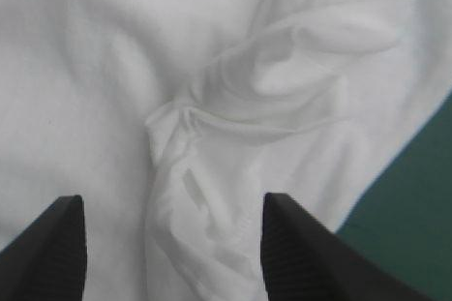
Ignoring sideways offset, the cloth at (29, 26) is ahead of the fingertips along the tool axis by 10.9 cm.
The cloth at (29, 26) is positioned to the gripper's left.
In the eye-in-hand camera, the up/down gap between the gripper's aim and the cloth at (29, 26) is 3.0 cm up.
